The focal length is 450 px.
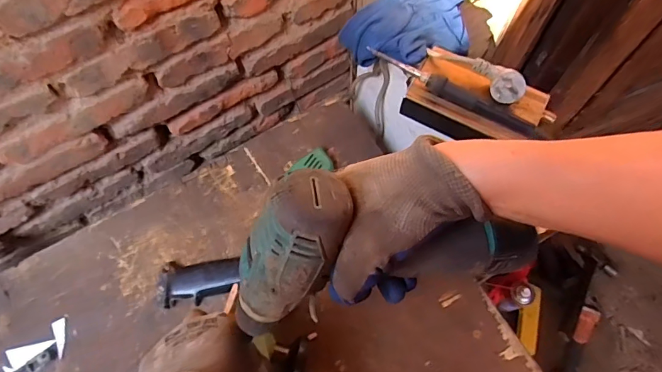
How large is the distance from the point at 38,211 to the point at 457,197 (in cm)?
80.3

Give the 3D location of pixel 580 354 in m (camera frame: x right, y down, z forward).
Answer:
(0.670, 0.452, 1.199)

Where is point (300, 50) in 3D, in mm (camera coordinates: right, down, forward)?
(-57, -257, 846)

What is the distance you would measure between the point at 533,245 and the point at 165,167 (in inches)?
29.60

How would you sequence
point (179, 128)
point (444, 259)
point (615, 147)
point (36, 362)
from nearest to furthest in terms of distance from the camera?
point (615, 147) → point (444, 259) → point (36, 362) → point (179, 128)

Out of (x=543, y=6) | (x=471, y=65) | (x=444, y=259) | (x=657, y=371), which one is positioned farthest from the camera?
(x=657, y=371)

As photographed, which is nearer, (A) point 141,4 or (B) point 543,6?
(A) point 141,4

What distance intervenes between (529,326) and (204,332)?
1100 millimetres

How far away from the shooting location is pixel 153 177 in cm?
90.3

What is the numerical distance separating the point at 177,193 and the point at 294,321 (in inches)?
9.82

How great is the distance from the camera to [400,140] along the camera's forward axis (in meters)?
0.668

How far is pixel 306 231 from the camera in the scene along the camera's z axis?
0.246 meters

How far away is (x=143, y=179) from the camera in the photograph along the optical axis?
89.8 cm

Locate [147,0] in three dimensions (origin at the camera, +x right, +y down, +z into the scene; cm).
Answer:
(-24.2, -24.5, 59.3)

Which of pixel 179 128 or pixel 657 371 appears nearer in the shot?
pixel 179 128

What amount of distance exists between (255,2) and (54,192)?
1.564 feet

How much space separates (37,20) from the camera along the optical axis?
0.525m

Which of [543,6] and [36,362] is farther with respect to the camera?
[543,6]

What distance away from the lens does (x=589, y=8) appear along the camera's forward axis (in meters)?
0.732

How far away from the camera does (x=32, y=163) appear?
0.707m

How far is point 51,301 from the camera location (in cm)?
58.8

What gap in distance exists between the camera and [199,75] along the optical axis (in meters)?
0.755

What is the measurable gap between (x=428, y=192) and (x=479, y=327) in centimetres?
34.5
